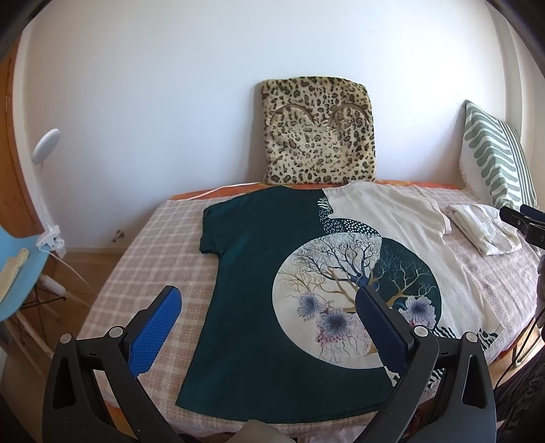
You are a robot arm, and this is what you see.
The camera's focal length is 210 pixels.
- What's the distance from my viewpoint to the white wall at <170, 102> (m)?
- 0.596 m from the camera.
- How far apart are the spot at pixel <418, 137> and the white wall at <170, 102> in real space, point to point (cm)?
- I'd say 94.9 cm.
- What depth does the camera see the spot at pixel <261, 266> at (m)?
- The camera is 0.343 m from the spot at pixel <261, 266>.
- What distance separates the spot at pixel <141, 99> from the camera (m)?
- Depth: 0.581 m.
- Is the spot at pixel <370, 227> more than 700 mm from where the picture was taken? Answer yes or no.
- no
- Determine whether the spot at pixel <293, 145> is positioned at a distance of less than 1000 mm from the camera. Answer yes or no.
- yes
